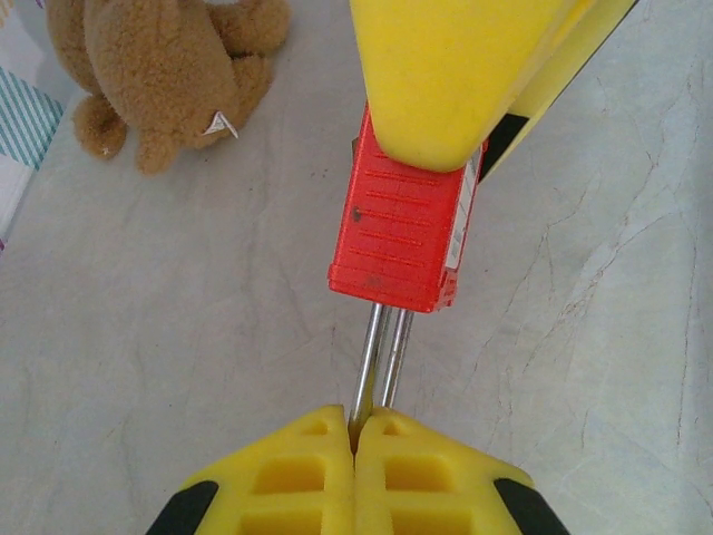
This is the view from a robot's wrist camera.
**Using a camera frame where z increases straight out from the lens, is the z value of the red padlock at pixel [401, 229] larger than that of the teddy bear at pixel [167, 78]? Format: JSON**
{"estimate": "no"}

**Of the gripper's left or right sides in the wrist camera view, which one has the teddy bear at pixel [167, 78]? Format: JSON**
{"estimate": "left"}

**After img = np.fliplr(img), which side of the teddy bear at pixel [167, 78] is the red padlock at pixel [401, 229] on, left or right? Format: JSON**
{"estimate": "left"}

